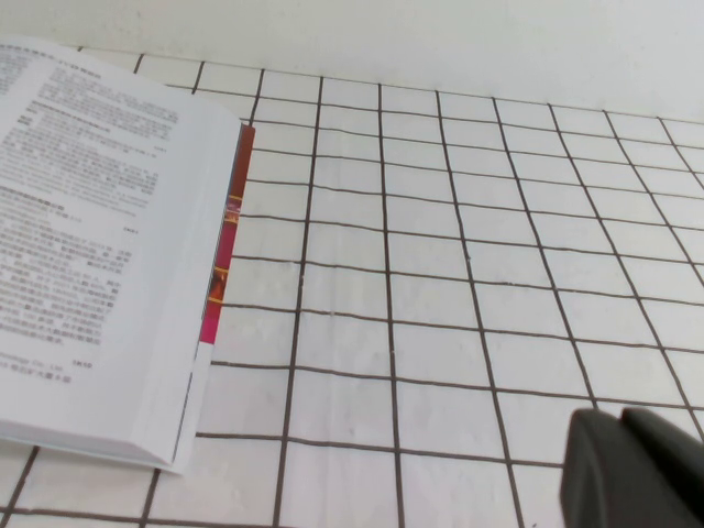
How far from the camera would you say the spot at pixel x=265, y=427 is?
Around 28.1 cm.
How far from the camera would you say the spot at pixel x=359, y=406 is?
Around 29.7 cm.
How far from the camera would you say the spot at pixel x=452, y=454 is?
Around 28.4 cm.
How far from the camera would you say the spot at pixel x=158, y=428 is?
Around 27.0 cm.
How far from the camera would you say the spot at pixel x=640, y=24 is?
Around 52.7 cm.
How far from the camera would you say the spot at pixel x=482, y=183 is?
Around 46.2 cm.
